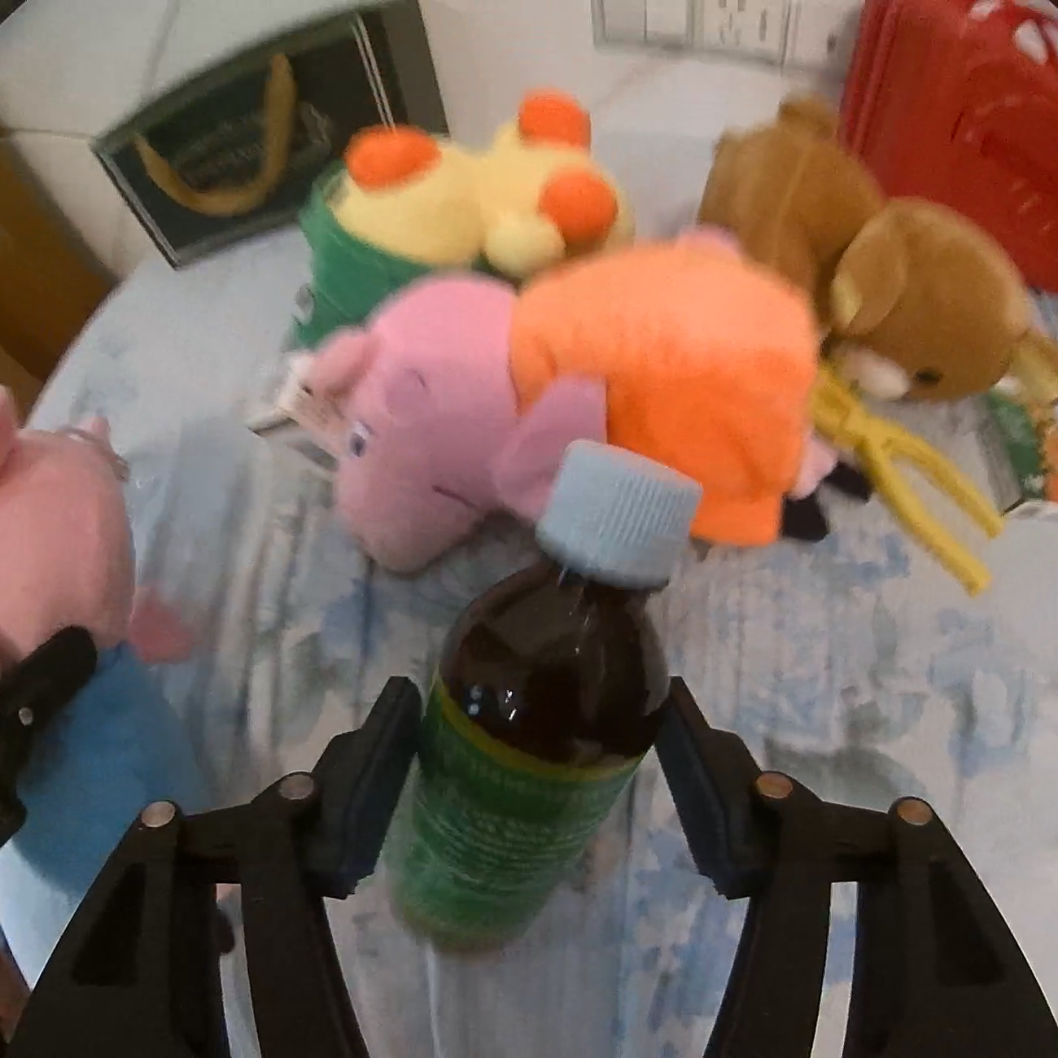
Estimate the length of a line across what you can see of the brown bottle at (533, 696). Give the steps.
Physical size ≈ 4.7 cm
Edge pixels: (438, 668), (655, 732)
Apparent size = √((655 − 438)² + (732 − 668)²) = 226 px
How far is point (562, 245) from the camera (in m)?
0.204
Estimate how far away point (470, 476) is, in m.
0.173
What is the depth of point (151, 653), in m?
0.208
